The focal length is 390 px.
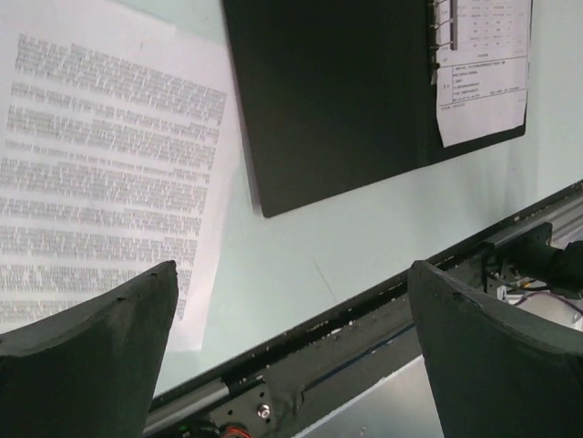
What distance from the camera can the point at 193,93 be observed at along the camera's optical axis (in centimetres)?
35.3

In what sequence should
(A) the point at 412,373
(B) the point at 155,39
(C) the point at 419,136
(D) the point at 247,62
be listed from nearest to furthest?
(B) the point at 155,39 → (D) the point at 247,62 → (C) the point at 419,136 → (A) the point at 412,373

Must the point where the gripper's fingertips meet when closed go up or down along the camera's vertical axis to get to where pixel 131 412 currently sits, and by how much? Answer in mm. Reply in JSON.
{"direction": "down", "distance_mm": 34}

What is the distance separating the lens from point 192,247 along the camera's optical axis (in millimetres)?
383

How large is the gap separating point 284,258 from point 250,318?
75 mm

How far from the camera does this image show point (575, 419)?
61 millimetres

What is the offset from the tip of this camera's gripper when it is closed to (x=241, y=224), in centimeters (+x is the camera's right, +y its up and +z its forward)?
(-5.1, 1.3, 25.6)

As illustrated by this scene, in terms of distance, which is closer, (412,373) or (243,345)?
(243,345)

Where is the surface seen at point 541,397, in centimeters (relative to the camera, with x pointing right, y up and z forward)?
(4.4, -3.2, 6.8)

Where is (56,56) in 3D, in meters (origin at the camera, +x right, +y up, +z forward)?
(-0.178, 0.123, 0.296)

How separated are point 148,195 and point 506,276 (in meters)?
0.608

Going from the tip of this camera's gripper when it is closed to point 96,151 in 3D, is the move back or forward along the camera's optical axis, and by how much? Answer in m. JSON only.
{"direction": "forward", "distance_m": 0.174}

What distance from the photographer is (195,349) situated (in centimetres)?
40.7

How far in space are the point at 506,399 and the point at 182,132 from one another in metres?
0.331

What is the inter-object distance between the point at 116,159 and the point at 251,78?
14.4cm

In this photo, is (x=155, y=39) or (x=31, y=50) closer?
(x=31, y=50)

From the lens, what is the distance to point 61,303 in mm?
333

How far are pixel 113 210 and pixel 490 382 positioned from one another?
12.76 inches

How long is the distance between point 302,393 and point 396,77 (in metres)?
0.405

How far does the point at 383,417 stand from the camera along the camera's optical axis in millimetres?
586

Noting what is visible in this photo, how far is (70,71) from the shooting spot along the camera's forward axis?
0.303 metres

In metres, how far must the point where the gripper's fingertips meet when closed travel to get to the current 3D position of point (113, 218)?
0.247

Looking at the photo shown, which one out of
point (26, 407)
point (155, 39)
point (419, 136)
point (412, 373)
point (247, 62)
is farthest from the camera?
point (412, 373)

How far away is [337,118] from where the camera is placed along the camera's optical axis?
0.434m

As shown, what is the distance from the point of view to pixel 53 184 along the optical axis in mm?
313

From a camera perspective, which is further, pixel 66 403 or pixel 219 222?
pixel 219 222

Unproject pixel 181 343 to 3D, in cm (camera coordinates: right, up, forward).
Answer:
(-11.1, -12.6, 39.7)
